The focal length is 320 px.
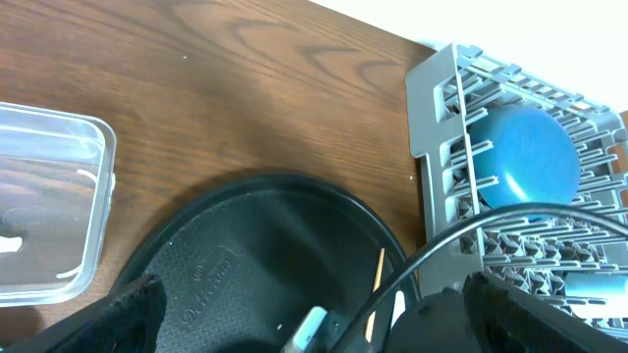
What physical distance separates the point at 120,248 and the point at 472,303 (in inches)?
12.54

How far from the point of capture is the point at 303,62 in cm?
46.6

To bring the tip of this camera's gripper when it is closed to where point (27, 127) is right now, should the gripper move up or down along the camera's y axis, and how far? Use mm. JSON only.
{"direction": "up", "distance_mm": 71}

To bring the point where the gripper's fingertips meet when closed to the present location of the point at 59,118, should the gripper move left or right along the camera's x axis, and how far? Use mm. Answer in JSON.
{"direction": "left", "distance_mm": 186}

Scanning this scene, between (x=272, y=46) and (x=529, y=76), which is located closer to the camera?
(x=272, y=46)

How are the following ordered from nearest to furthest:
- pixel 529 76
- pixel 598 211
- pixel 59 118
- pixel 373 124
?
pixel 59 118
pixel 373 124
pixel 529 76
pixel 598 211

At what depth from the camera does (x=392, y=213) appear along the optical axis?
0.460 m

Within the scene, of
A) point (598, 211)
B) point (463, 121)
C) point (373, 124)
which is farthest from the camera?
point (598, 211)

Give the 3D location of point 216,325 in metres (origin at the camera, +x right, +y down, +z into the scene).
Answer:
(-0.101, 0.150, 0.321)

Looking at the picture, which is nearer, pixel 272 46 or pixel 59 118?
pixel 59 118

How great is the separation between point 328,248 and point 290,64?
26.2cm

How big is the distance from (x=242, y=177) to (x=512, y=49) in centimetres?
57.1

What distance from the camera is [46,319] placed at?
0.883 feet

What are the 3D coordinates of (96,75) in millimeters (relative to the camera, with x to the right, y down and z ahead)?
(-236, -108, 339)

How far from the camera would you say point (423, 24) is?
0.550 m

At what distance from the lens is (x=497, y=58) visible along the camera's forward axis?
51.8 centimetres

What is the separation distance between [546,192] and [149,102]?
543 mm

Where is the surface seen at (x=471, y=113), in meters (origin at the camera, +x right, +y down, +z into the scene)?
(0.247, -0.101, 0.505)

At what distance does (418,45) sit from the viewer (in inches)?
23.43

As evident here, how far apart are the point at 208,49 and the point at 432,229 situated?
38.3 centimetres

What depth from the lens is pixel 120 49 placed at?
35.7 cm

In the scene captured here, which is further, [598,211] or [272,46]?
[598,211]

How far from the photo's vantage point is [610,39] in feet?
1.904

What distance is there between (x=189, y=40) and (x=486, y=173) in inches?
17.54

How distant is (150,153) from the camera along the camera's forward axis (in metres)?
0.341

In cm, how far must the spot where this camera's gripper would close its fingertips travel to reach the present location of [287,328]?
28.9

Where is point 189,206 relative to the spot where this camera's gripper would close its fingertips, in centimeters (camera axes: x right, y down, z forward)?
(-13.1, -0.3, 23.6)
